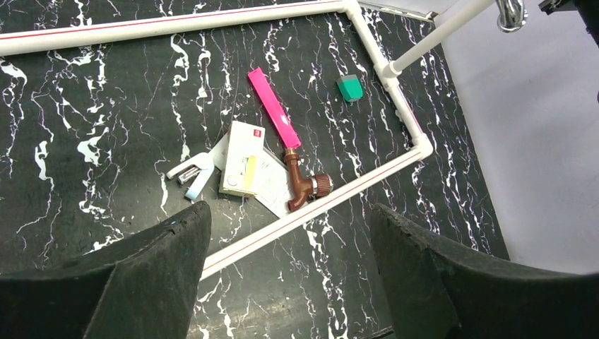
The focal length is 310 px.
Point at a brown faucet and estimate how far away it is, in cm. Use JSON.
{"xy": [317, 185], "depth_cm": 51.2}
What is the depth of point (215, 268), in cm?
42.7
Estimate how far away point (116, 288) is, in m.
0.070
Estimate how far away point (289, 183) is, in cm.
52.5
